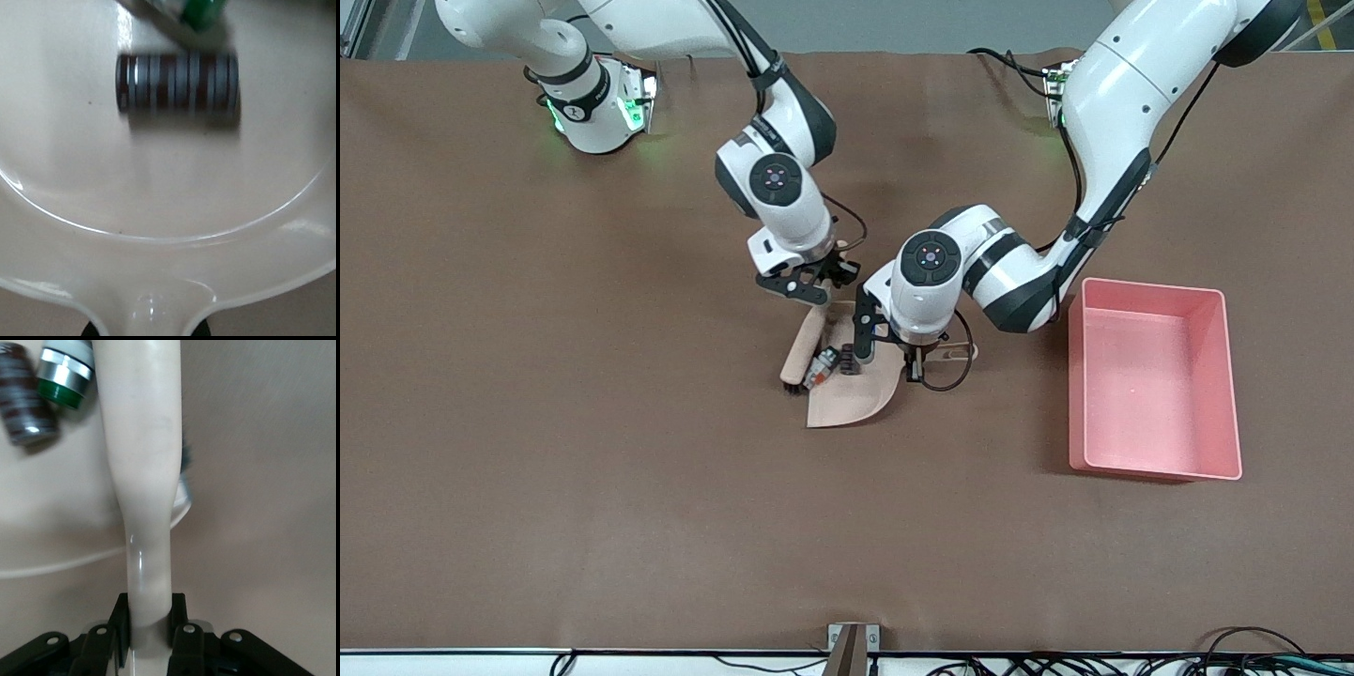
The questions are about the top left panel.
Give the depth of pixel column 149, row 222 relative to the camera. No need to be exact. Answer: 20 centimeters
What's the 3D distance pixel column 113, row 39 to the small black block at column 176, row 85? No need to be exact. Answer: 4 centimeters
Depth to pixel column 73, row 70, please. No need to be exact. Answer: 20 centimeters
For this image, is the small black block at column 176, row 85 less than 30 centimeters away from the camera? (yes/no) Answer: yes
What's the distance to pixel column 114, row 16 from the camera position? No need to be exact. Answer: 20 centimeters
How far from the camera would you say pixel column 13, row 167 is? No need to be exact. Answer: 20 centimeters
